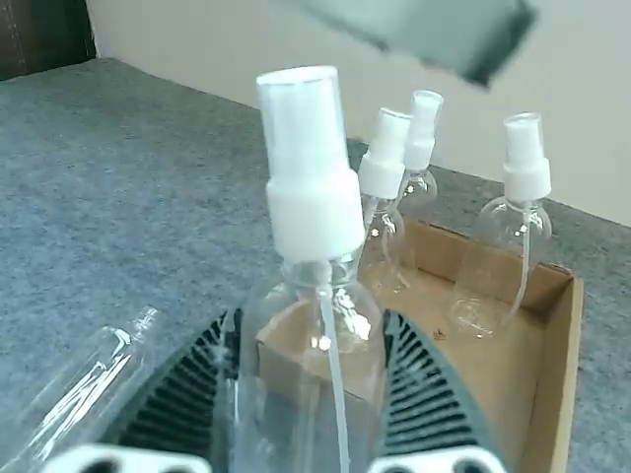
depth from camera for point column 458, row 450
7.6 centimeters
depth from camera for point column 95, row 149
45.0 centimeters
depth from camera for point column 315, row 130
8.8 centimeters
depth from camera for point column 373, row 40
44.9 centimeters
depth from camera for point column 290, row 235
9.5 centimeters
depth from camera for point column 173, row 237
34.8 centimeters
